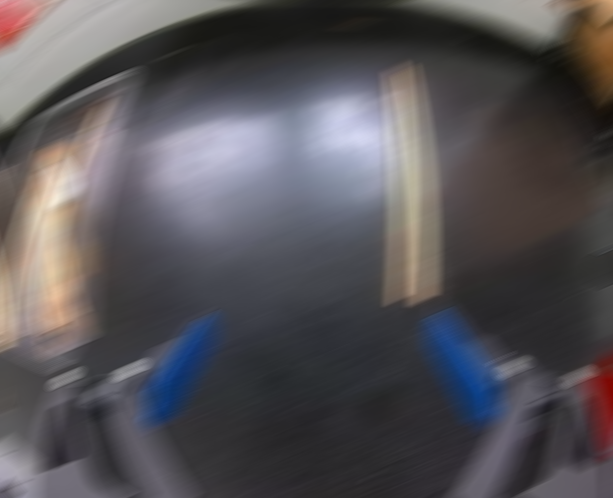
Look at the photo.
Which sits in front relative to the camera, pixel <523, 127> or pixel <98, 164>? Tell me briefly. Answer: That would be pixel <98, 164>.
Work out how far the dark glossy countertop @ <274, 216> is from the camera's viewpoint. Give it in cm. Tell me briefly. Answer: Approximately 19.0 centimeters.
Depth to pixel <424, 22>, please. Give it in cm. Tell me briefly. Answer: It's 27.0 centimeters away.
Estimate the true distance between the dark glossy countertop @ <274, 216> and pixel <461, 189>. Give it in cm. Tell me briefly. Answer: I'd say 16.0 centimeters.
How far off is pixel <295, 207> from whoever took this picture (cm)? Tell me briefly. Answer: 19.2 centimeters, roughly.
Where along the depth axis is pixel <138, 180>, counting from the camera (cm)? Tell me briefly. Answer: Roughly 19.8 centimeters from the viewpoint.
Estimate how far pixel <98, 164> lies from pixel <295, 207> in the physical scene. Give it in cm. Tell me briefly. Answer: Approximately 19.0 centimeters.
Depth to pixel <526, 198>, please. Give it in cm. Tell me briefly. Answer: Approximately 20.1 centimeters.
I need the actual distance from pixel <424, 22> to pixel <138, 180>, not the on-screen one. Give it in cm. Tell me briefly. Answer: Close to 44.4 centimeters.
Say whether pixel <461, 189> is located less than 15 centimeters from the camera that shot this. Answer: No
